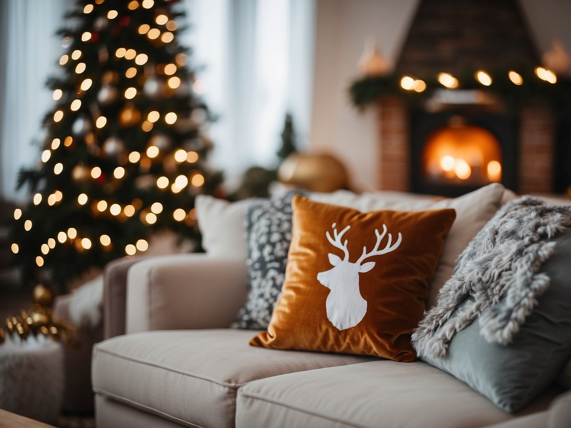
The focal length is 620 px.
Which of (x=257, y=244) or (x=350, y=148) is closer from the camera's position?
(x=257, y=244)

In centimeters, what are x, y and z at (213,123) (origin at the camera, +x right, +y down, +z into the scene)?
(-38, -48, 331)

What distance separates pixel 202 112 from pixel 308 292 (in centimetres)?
194

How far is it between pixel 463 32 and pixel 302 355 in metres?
4.10

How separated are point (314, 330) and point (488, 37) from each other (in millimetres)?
4086

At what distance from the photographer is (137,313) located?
1970 mm

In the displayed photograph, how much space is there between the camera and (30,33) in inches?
187

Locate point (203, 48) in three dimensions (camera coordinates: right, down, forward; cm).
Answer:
(-69, -140, 526)

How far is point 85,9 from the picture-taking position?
2987mm

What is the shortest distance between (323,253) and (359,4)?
4.27m

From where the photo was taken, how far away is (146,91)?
3.06 meters

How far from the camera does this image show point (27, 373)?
1.96m

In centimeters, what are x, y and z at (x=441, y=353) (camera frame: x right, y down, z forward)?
(35, 31, 139)

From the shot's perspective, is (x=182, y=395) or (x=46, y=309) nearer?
(x=182, y=395)

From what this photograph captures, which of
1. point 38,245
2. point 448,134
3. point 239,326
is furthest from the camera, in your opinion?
point 448,134

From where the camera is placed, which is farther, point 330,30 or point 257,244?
point 330,30

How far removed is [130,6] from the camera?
3.01 meters

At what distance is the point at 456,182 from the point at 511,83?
0.86m

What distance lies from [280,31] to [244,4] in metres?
0.40

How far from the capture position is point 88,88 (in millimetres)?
2933

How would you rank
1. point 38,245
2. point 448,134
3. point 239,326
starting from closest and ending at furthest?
1. point 239,326
2. point 38,245
3. point 448,134

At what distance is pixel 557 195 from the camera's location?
186 inches

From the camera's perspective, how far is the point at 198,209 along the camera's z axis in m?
2.24
